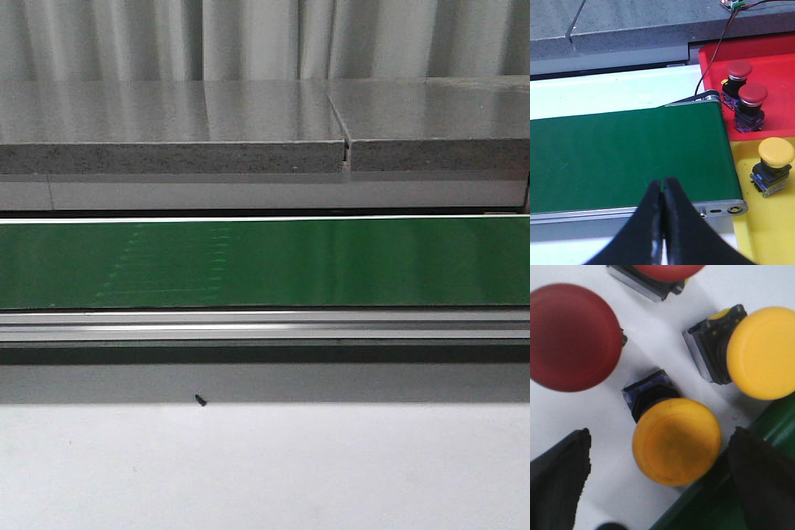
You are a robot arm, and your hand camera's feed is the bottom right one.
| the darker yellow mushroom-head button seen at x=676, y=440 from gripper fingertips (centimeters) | 1.3 |
